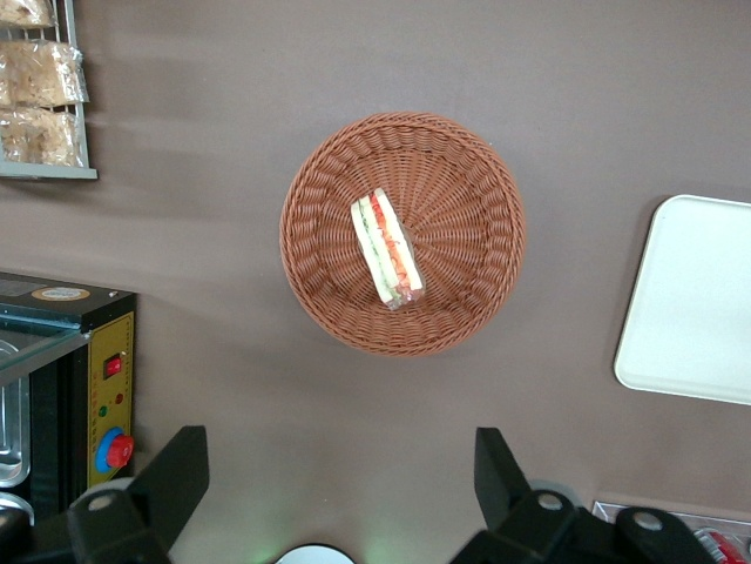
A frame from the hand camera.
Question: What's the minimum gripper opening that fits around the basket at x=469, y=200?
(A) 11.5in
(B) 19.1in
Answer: A

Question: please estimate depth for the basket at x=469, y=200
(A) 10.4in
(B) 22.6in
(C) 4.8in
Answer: B

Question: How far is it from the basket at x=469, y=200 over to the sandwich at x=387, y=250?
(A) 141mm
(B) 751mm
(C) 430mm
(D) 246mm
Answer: A

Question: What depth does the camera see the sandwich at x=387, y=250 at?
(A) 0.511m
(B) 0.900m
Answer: A

